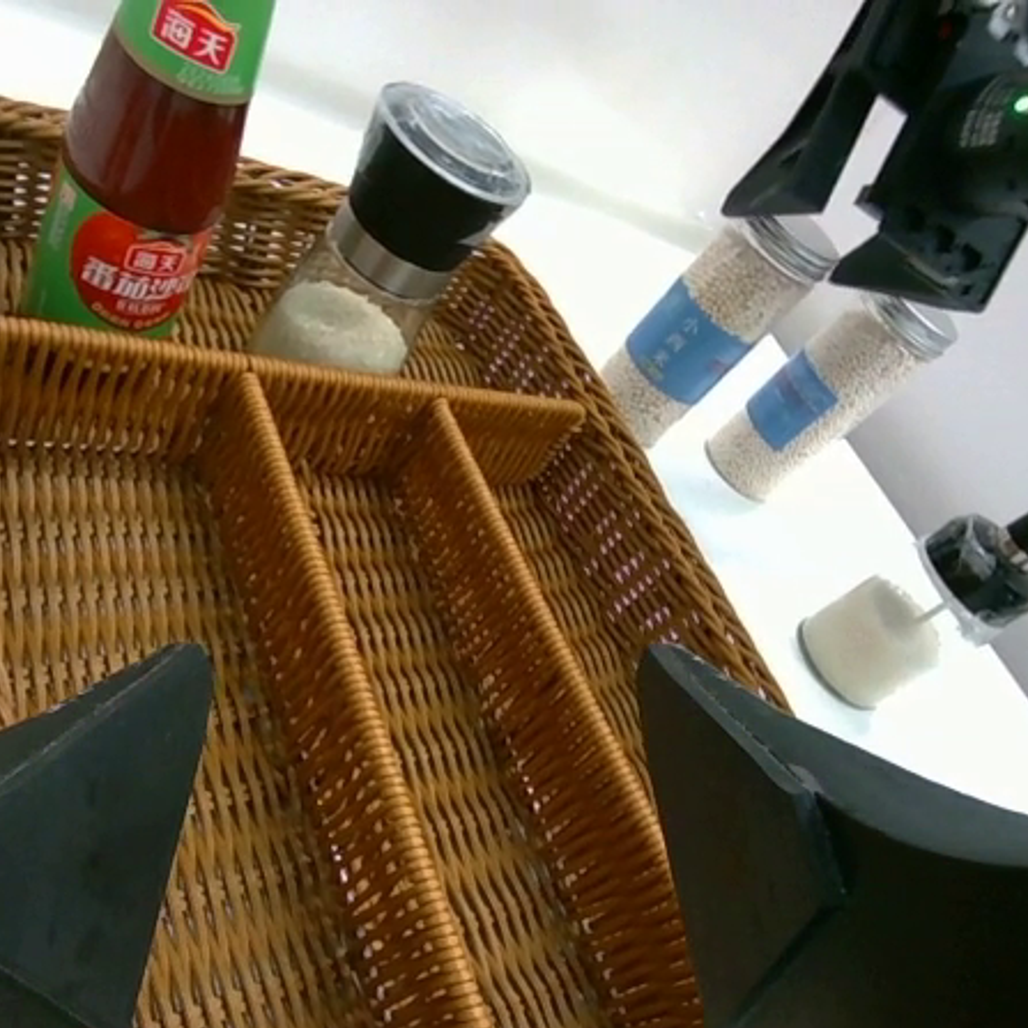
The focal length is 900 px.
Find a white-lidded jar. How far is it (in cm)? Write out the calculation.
Pixel: (757, 270)
Edge pixels: (677, 284), (745, 352)
Span in the image = √((745 - 677)² + (352 - 284)²) = 96 px
True span ≈ 5.3 cm
Depth = focal length × true span / span in the image = 900 × 5.3 / 96 = 49.7 cm
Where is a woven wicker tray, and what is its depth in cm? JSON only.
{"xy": [426, 569], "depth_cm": 36.9}
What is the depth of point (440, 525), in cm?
36.0
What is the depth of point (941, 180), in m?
0.364
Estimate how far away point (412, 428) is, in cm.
37.0
